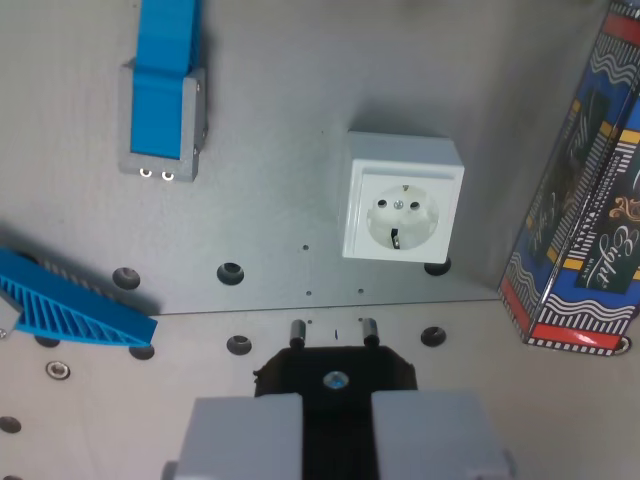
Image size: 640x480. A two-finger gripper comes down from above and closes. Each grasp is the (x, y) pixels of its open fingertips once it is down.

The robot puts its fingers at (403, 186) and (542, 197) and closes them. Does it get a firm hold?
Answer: No

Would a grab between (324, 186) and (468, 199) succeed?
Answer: Yes

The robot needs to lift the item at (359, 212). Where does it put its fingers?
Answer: [[326, 188], [466, 197]]

